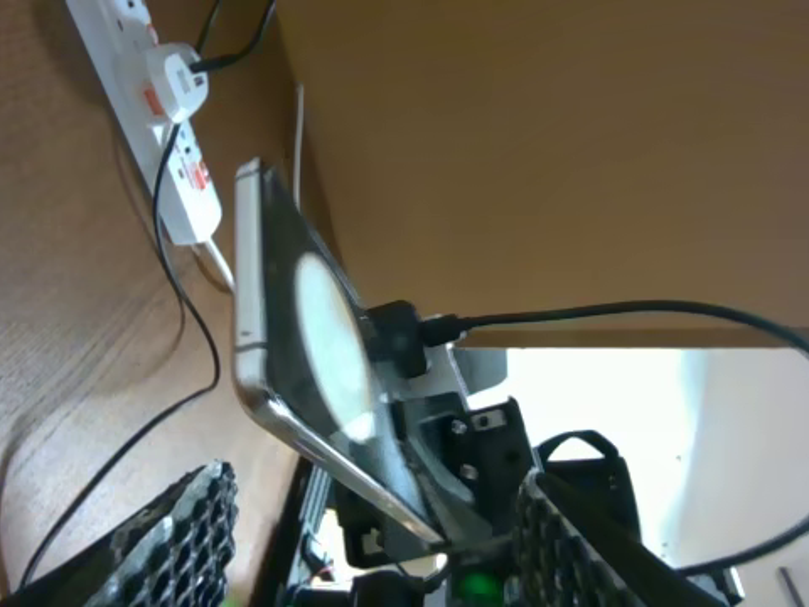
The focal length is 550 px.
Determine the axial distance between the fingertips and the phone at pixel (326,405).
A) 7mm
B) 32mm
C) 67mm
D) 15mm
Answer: B
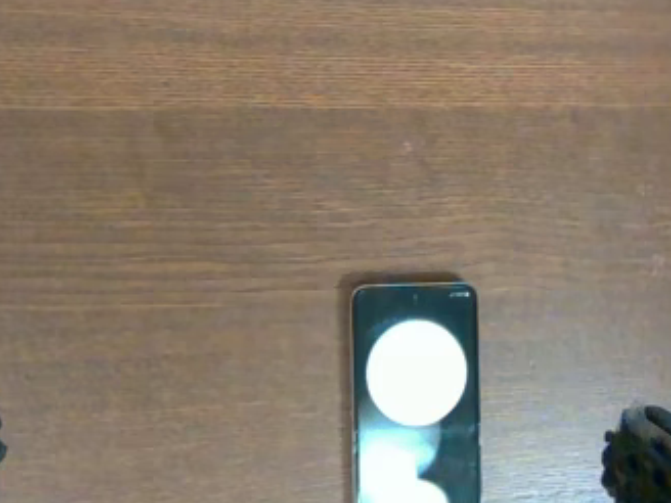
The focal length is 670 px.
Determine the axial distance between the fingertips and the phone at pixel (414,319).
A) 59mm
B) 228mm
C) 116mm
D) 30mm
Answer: B
